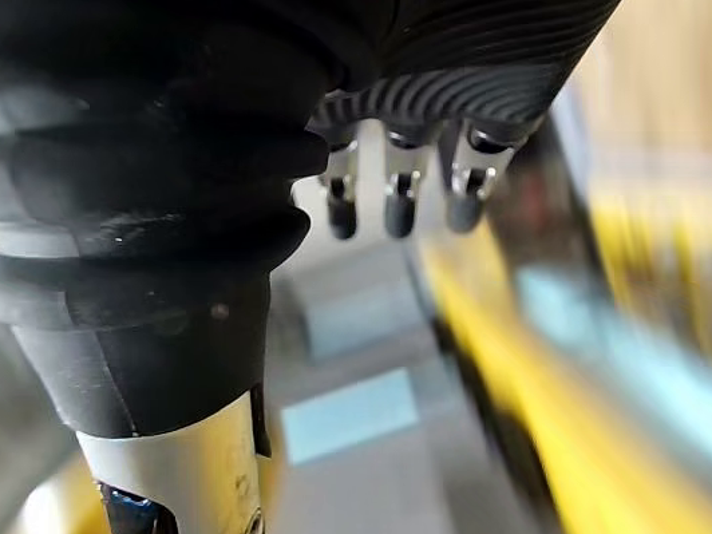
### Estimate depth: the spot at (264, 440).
about 9.8 centimetres

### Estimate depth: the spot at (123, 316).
about 6.1 centimetres

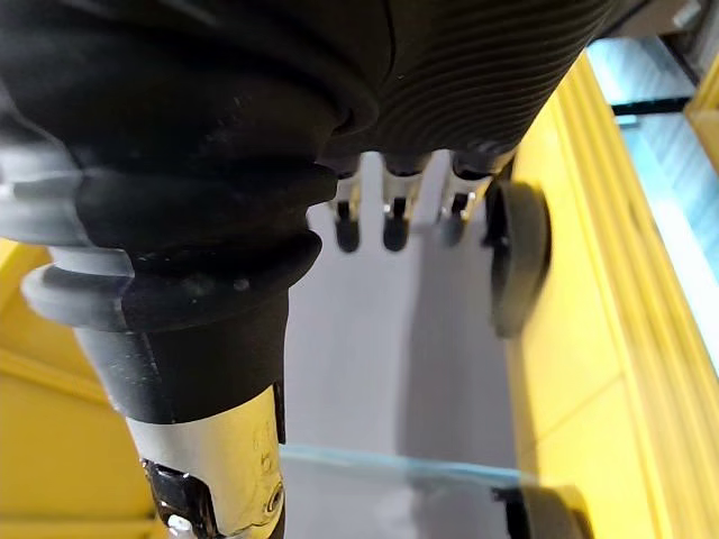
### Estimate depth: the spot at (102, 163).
about 4.8 centimetres

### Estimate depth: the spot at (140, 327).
about 6.3 centimetres

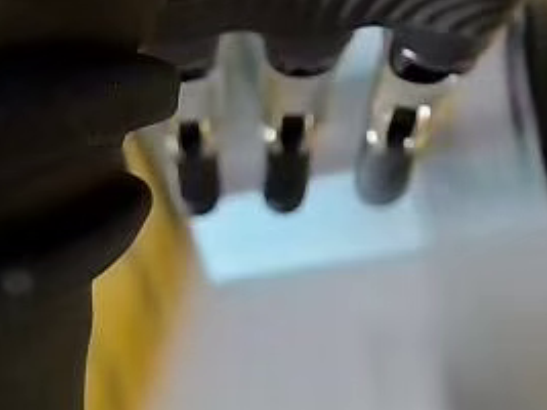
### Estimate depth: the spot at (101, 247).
about 7.2 centimetres

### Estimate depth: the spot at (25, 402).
about 7.5 centimetres

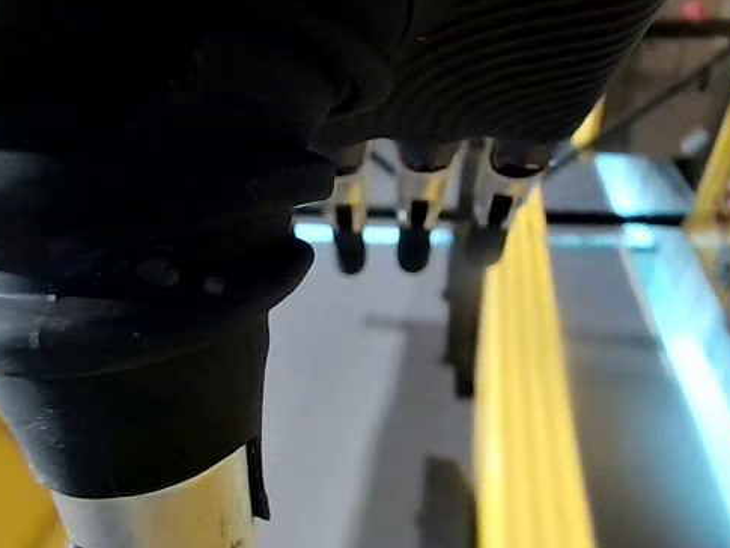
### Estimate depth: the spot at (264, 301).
about 7.1 centimetres

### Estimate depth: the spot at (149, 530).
about 8.2 centimetres

